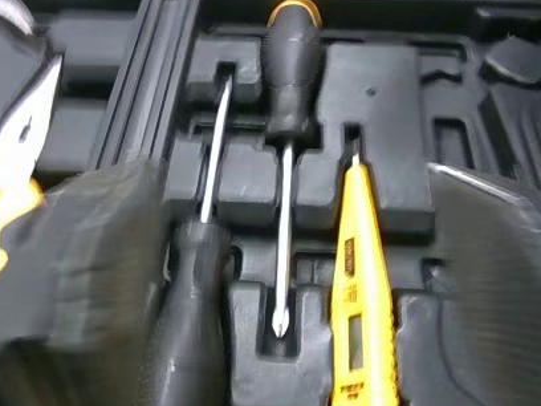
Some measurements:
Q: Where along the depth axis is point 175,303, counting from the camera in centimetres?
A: 15.3
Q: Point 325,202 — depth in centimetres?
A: 17.7
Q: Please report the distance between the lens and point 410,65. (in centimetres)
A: 21.6
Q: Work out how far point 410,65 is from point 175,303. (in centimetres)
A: 13.7
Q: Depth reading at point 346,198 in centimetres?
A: 17.7
